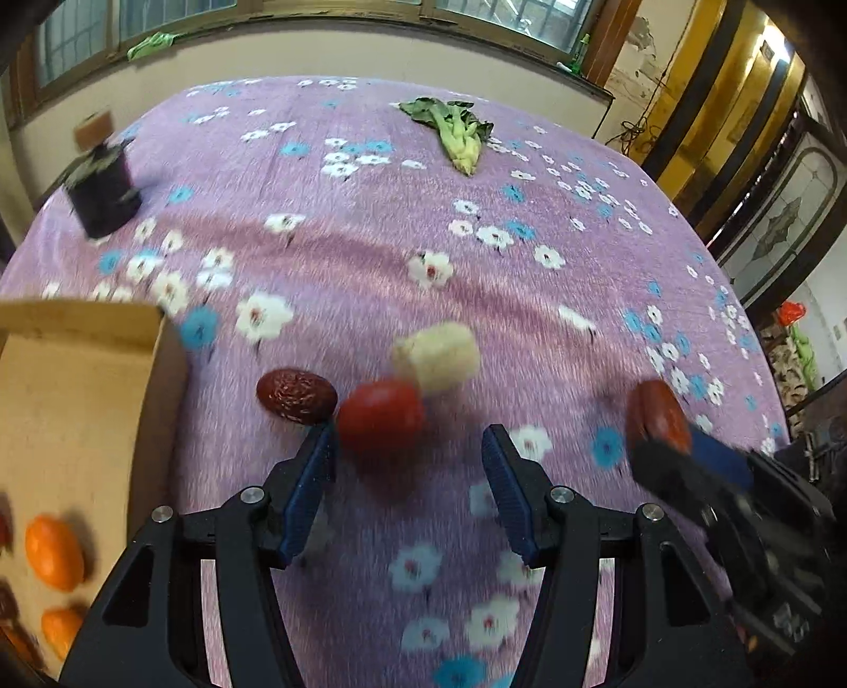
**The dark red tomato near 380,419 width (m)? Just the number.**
0.032

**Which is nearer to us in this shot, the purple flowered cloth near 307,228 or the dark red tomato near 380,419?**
dark red tomato

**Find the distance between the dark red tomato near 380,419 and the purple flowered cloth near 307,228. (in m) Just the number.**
0.108

